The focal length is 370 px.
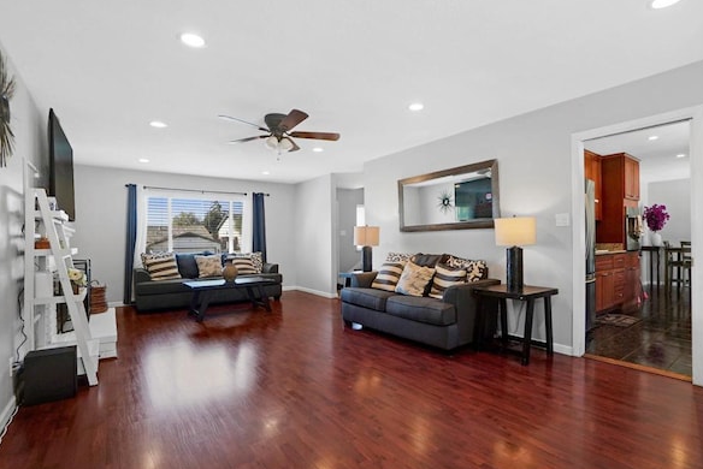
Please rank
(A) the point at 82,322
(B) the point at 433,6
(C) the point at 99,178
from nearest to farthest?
(B) the point at 433,6
(A) the point at 82,322
(C) the point at 99,178

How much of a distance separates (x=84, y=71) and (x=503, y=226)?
3703 mm

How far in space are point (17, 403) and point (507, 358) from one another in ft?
12.5

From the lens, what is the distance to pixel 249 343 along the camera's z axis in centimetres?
403

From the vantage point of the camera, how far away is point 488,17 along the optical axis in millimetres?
2126

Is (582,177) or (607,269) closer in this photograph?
(582,177)

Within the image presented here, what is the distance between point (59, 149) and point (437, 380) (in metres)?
3.94

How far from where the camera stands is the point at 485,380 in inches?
112

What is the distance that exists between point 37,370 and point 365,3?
3210 mm

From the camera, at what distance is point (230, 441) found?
2.05 meters

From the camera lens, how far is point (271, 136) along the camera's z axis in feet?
12.5

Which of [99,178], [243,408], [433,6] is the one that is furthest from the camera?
[99,178]

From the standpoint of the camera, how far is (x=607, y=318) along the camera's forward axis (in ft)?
15.8

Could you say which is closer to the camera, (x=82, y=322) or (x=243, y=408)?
(x=243, y=408)

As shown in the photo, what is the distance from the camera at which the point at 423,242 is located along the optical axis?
4980mm

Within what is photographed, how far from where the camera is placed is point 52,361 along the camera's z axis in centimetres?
266

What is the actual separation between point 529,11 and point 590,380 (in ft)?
8.76

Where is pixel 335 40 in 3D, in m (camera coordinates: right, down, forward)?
(-0.10, -1.25, 2.39)

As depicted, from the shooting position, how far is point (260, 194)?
7.83m

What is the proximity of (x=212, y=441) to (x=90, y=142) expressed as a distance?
4.48m

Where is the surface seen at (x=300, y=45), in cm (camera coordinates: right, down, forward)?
(-34, -125, 246)

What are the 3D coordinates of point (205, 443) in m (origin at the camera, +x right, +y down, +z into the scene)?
(-0.81, 1.16, 2.04)

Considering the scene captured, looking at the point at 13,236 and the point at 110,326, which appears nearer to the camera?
the point at 13,236
